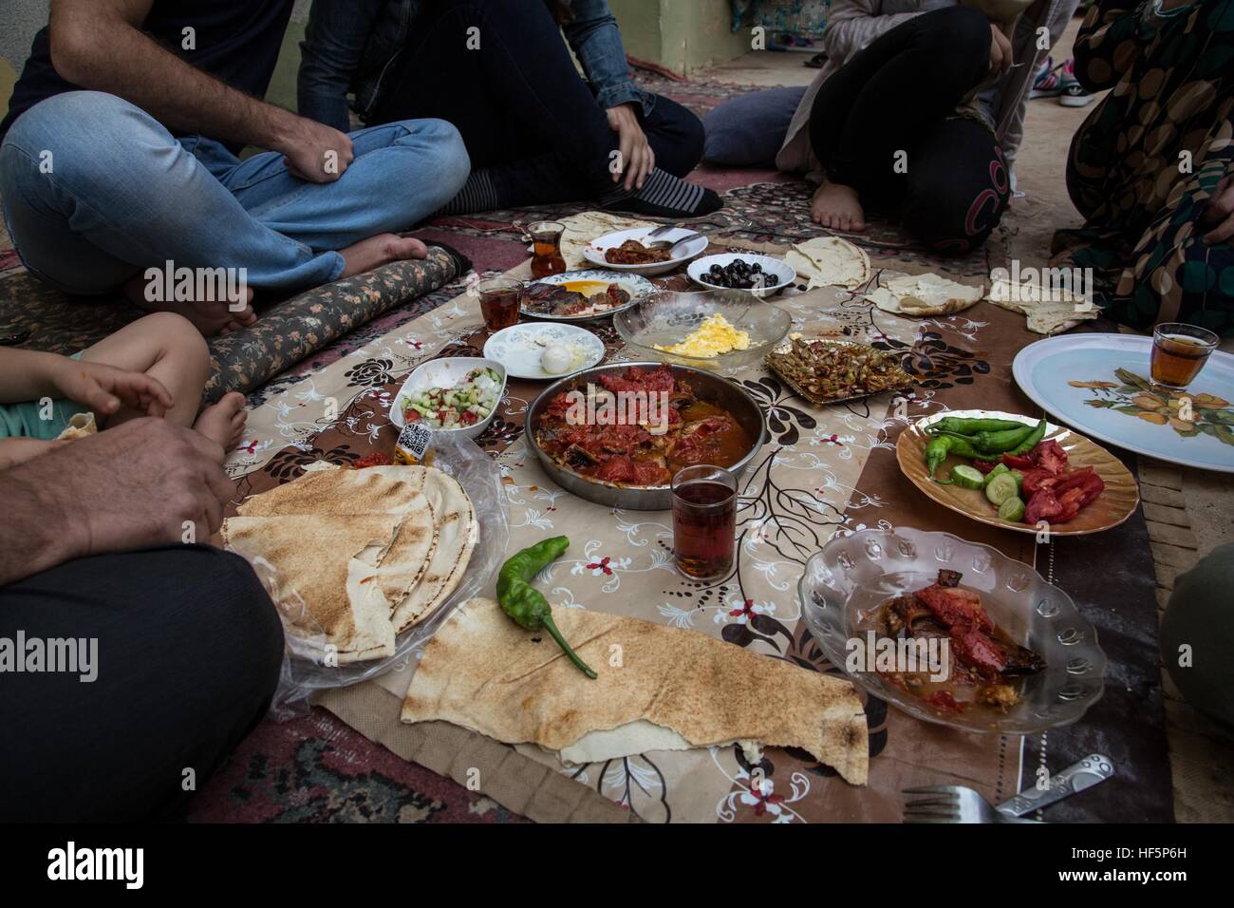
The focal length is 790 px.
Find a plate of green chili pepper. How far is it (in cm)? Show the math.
Position in the image: (992, 484)
Endpoints: (896, 444), (1138, 497)
Size in pixels = √((1138 - 896)² + (497 - 444)²) = 248 px
Physical size ≈ 24.3 cm
Depth = focal length × physical size / size in pixels = 790 × 24.3 / 248 = 77.4 cm
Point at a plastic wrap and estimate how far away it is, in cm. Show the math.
Position in the image: (472, 583)
Endpoints: (271, 705), (498, 482)
Size in pixels = √((498 - 271)² + (705 - 482)²) = 318 px
Physical size ≈ 26.4 cm
Depth = focal length × physical size / size in pixels = 790 × 26.4 / 318 = 65.6 cm
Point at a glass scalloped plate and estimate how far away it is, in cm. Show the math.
Position in the image: (1004, 598)
Endpoints: (807, 563), (1103, 680)
Size in pixels = √((1103 - 807)² + (680 - 563)²) = 318 px
Physical size ≈ 25.0 cm
Depth = focal length × physical size / size in pixels = 790 × 25.0 / 318 = 62.1 cm
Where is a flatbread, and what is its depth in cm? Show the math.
Position in the image: (628, 692)
Endpoints: (420, 666), (862, 718)
Size in pixels = √((862 - 420)² + (718 - 666)²) = 445 px
Physical size ≈ 33.1 cm
Depth = focal length × physical size / size in pixels = 790 × 33.1 / 445 = 58.8 cm
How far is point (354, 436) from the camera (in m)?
0.910
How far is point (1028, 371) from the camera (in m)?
0.938
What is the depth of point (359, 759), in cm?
58.6
